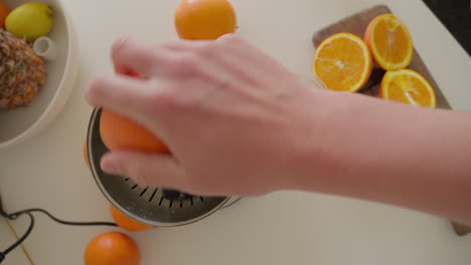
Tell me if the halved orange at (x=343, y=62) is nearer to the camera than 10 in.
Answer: nope
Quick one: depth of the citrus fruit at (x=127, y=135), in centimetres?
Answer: approx. 38.8 cm
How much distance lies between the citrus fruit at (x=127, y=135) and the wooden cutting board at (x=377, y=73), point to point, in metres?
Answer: approx. 0.356 m
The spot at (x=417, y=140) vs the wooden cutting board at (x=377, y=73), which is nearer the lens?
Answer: the spot at (x=417, y=140)
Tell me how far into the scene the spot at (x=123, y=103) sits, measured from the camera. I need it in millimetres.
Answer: approx. 365 mm
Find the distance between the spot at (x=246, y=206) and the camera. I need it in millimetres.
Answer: approx. 564 mm
